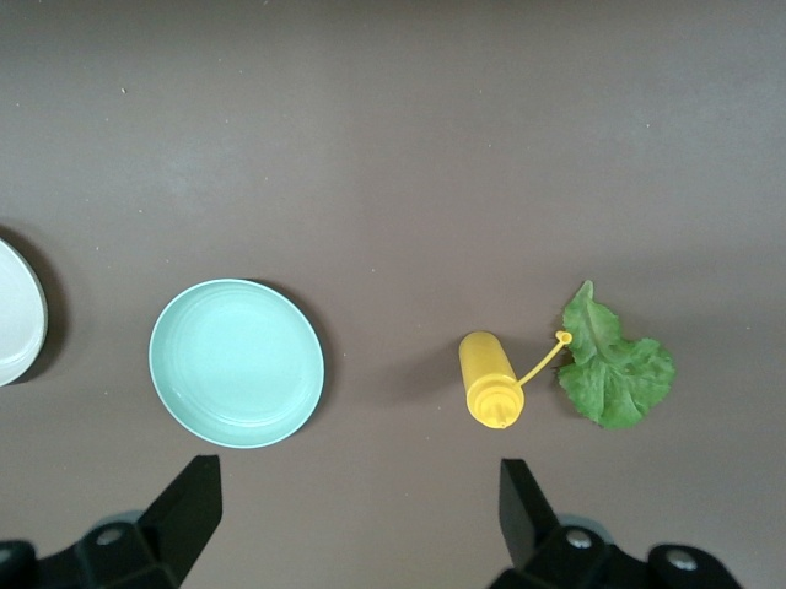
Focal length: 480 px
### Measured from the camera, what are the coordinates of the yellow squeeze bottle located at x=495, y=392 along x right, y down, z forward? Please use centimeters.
(8.1, 7.8, 38.6)

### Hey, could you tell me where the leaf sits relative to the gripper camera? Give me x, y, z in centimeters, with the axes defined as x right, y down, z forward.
(24.4, 8.9, 51.9)

